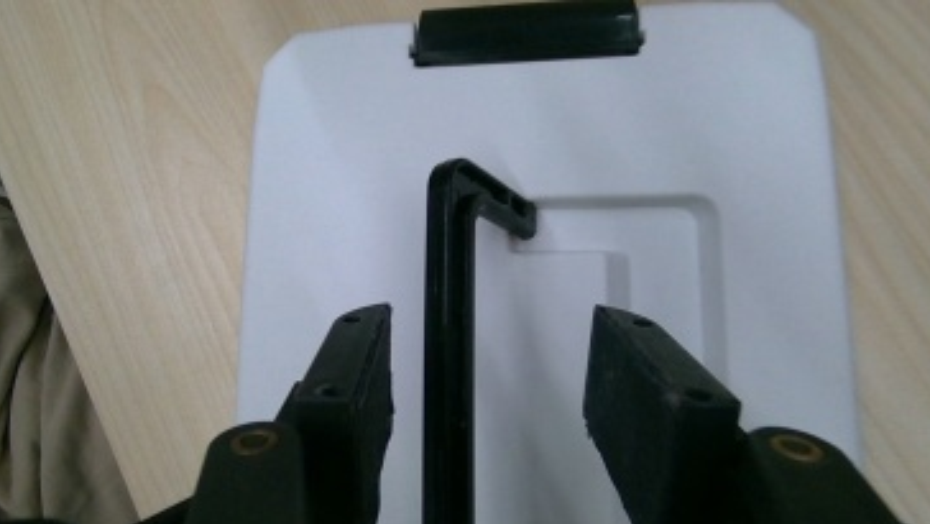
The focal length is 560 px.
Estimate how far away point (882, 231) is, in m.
0.18
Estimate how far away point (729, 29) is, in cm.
16.2
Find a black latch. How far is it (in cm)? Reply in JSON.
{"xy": [525, 31], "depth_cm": 16.7}
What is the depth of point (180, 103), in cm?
21.2
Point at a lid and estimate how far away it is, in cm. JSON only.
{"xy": [318, 192], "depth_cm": 17.0}
